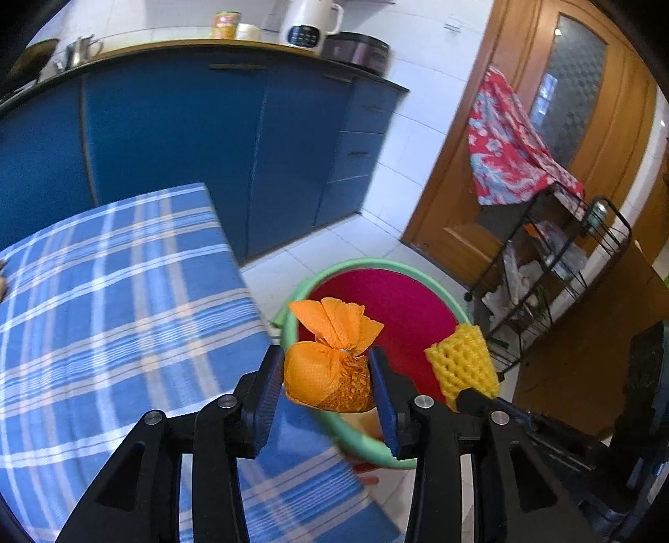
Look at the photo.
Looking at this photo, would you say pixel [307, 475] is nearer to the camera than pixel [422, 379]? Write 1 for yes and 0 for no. 1
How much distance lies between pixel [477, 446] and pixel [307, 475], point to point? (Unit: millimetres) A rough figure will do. 116
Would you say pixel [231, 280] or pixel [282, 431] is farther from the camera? pixel [231, 280]
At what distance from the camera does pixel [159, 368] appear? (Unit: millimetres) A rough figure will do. 153
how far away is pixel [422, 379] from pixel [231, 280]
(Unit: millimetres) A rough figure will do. 312
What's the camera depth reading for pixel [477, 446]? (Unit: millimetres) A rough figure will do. 61
